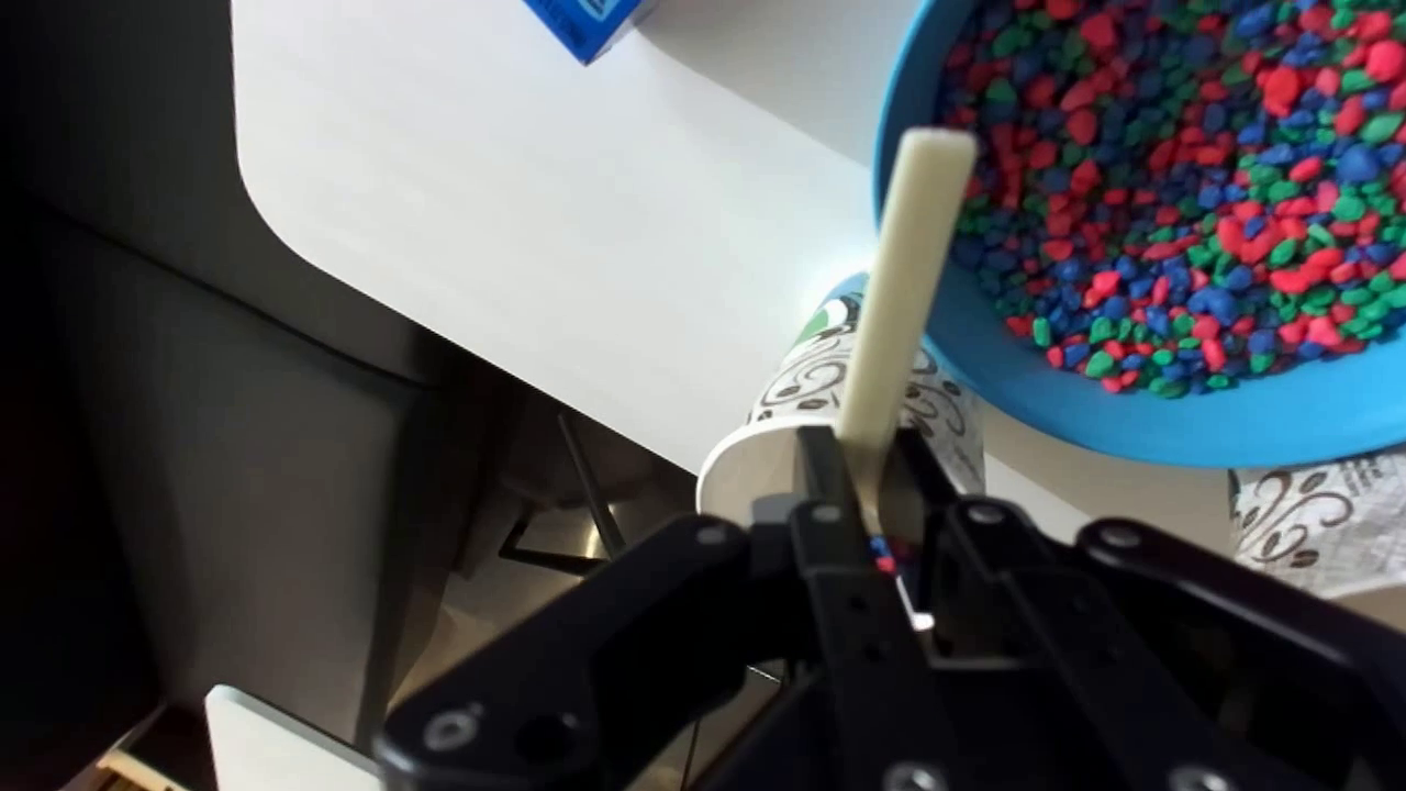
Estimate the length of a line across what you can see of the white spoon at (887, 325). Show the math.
True size ≈ 1.2 cm
Endpoints: (859, 319), (923, 334)
Size in pixels = sqrt((923 - 859)^2 + (334 - 319)^2) = 66 px
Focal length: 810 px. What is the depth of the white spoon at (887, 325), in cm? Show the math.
Depth = focal length * true size / size in pixels = 810 * 1.2 / 66 = 14.7 cm
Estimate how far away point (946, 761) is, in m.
0.071
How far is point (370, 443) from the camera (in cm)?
95.6
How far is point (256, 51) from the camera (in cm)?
33.4
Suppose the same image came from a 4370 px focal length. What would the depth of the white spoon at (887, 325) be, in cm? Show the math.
Depth = focal length * true size / size in pixels = 4370 * 1.2 / 66 = 79.5 cm
